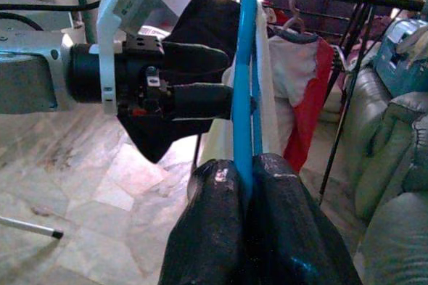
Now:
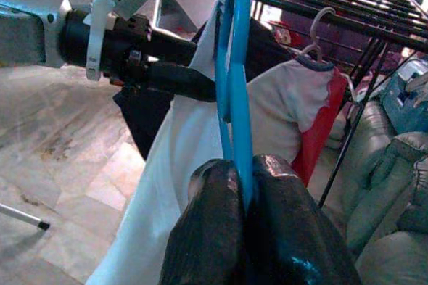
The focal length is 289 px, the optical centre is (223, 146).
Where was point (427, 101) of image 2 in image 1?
[419, 60]
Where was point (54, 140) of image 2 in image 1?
[55, 150]
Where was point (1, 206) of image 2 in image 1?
[13, 221]
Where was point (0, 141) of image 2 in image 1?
[3, 159]
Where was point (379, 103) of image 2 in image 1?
[373, 69]
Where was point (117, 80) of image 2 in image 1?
moved
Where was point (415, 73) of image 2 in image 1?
[404, 34]
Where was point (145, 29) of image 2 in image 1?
moved
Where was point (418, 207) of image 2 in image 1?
[420, 167]
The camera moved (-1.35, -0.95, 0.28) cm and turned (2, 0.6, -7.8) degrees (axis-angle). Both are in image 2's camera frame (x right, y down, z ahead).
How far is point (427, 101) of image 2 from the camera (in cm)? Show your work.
Same point in image 1: (419, 60)
Lens distortion: small
Without the rotation = (419, 60) rotated by (-2, -0.6, 7.8) degrees = (422, 98)
Parallax in x = 422 - 427 = -5 px, too small to triangulate
Depth by eye ~ 93.5 cm
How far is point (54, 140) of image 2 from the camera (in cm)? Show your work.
Same point in image 1: (55, 150)
Lens distortion: small
Without the rotation = (55, 150) rotated by (-2, -0.6, 7.8) degrees = (51, 137)
Parallax in x = 51 - 54 = -3 px, too small to triangulate
Depth by eye ~ 124.0 cm
